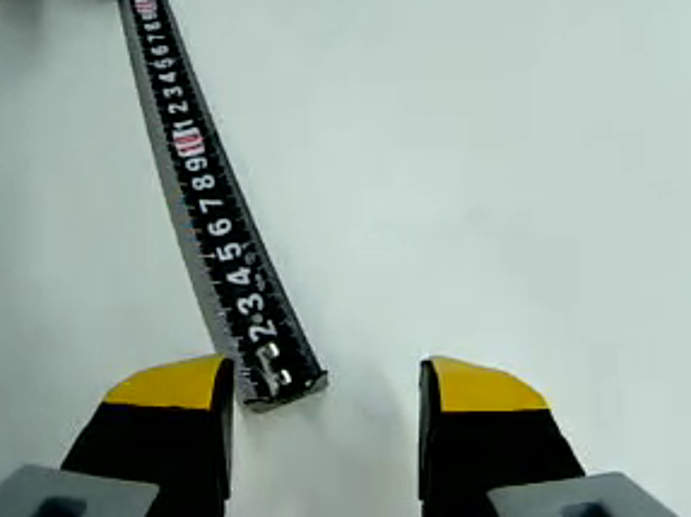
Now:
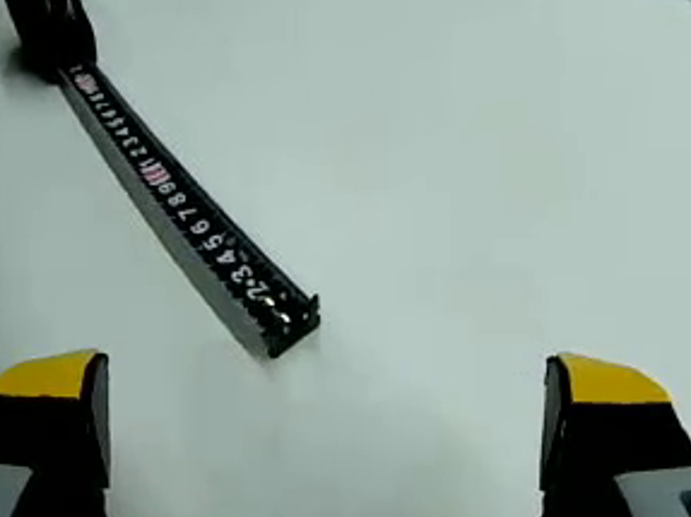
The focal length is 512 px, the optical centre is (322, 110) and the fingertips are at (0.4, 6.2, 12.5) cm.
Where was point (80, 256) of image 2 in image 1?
[84, 218]
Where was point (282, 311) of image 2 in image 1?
[283, 367]
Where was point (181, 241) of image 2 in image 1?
[193, 239]
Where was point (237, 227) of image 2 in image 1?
[260, 240]
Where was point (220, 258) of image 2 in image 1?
[231, 276]
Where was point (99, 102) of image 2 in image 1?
[154, 33]
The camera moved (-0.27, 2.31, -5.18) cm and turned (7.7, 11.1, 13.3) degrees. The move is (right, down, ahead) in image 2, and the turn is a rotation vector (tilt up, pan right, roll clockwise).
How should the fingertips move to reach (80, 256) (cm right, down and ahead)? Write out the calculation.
Same point in image 1: (84, 218)
Lens distortion: large, but it has little effect on this depth
Without the rotation = (84, 218) rotated by (-7.7, -11.1, -13.3) degrees = (-18, 384)
Disparity in y = 384 - 256 = 128 px
Pixels from centre = 384 - 110 = 274 px
Depth = (focal length · move down - pixels from centre · move ahead) / disparity = (512 · 2.31 - 274 · (-5.18)) / 128 = (1182.72 - (-1419.32)) / 128 = 2602.04 / 128 = 20.3 cm
Right of the camera ≈ -10.7 cm
Down from the camera ≈ 6.5 cm
Offset = (right, down, depth) - fingertips = (-10.7, 6.5, 20.3) - (0.4, 6.2, 12.5) = (-11.1, 0.3, 7.8) cm
Between the fingers? no
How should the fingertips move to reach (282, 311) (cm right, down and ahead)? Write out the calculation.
Same point in image 1: (283, 367)
Lens distortion: large, but it has little effect on this depth
Without the rotation = (283, 367) rotated by (-7.7, -11.1, -13.3) degrees = (250, 482)
Disparity in y = 482 - 311 = 171 px
Pixels from centre = 482 - 110 = 372 px
Depth = (focal length · move down - pixels from centre · move ahead) / disparity = (512 · 2.31 - 372 · (-5.18)) / 171 = (1182.72 - (-1926.96)) / 171 = 3109.68 / 171 = 18.2 cm
Right of the camera ≈ -1.5 cm
Down from the camera ≈ 7.6 cm
Offset = (right, down, depth) - fingertips = (-1.5, 7.6, 18.2) - (0.4, 6.2, 12.5) = (-1.9, 1.4, 5.7) cm
Between the fingers? no
